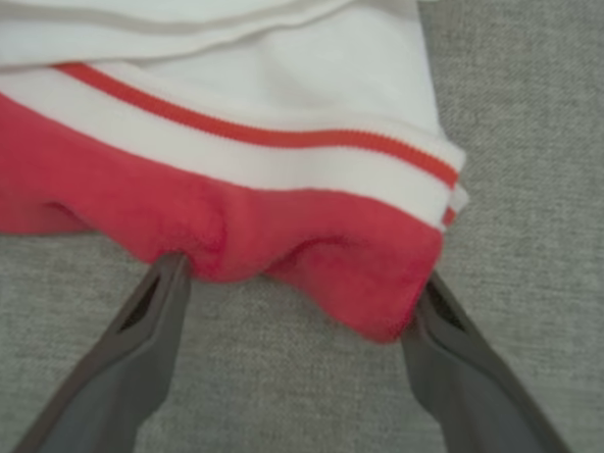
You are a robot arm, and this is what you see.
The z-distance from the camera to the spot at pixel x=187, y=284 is 0.098 meters.
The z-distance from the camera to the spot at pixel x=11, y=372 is 0.102 meters.
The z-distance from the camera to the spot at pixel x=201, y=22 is 0.103 meters.
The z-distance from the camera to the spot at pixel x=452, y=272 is 0.113 meters.
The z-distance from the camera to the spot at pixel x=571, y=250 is 0.116 meters.
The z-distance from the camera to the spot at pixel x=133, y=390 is 0.075 meters.
